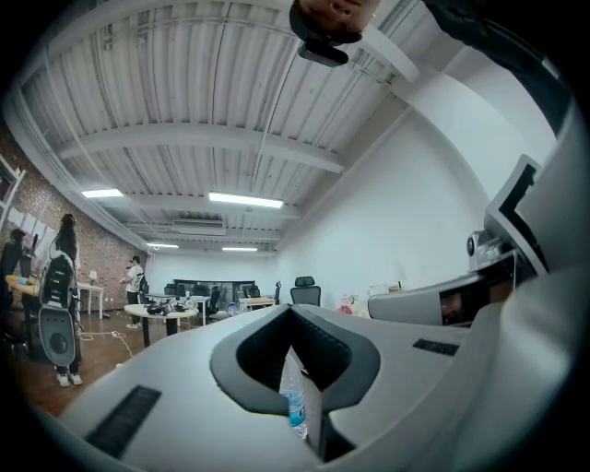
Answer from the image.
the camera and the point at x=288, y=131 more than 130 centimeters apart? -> yes
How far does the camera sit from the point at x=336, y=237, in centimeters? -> Roughly 241.9 centimeters.
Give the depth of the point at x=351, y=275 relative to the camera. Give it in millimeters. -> Roughly 2036 millimeters.
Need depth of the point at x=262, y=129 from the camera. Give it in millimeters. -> It's roughly 1657 millimeters from the lens.
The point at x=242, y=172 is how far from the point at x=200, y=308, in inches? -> 158.9 inches or so.
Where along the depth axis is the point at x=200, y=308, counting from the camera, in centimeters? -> Maybe 345.8 centimeters.
